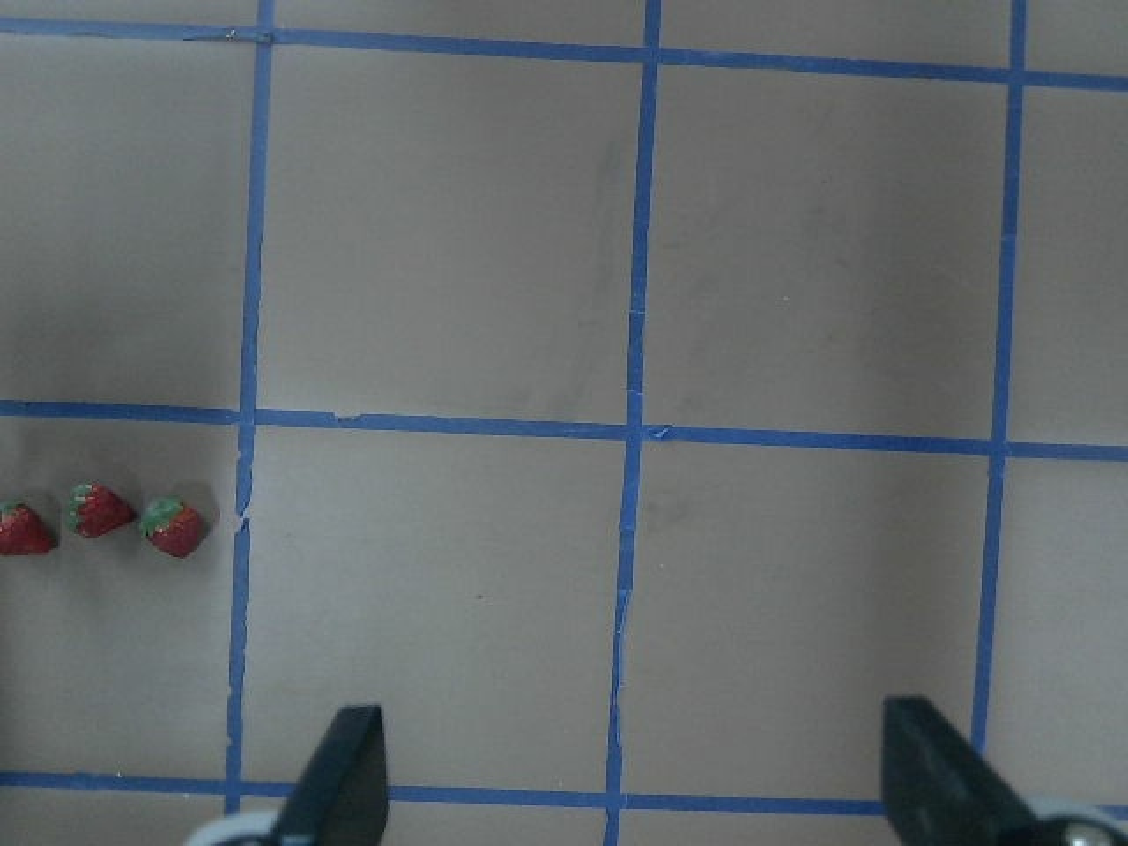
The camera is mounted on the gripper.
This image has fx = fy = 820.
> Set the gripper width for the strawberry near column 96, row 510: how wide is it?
3.3 cm.
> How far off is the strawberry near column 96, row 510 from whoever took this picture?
48.6 cm.
